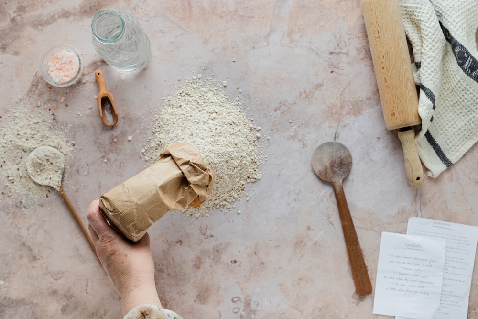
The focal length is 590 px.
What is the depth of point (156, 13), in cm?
103.3
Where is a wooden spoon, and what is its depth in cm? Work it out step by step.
Location: (334, 173)
Edges: (327, 143), (364, 293)
Apparent span = √((364 − 327)² + (293 − 143)²) = 154 px
Actual span ≈ 26.9 cm
Distance from the camera = focal length × actual span ÷ apparent span = 590 × 26.9 ÷ 154 = 103.1 cm
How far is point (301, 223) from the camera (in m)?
1.035
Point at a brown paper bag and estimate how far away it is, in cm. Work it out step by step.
Location: (157, 191)
Edges: (108, 221), (204, 163)
Apparent span = √((204 − 108)² + (221 − 163)²) = 112 px
Actual span ≈ 17.3 cm
Distance from the camera = focal length × actual span ÷ apparent span = 590 × 17.3 ÷ 112 = 91.1 cm
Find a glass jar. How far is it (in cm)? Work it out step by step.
Location: (120, 40)
Edges: (96, 13), (143, 66)
Apparent span = √((143 − 96)² + (66 − 13)²) = 71 px
Actual span ≈ 11.8 cm
Distance from the camera = focal length × actual span ÷ apparent span = 590 × 11.8 ÷ 71 = 98.1 cm
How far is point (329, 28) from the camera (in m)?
1.037
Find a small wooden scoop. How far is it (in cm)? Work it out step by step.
Location: (105, 102)
Edges: (97, 70), (112, 126)
Apparent span = √((112 − 97)² + (126 − 70)²) = 58 px
Actual span ≈ 10.0 cm
Distance from the camera = focal length × actual span ÷ apparent span = 590 × 10.0 ÷ 58 = 101.7 cm
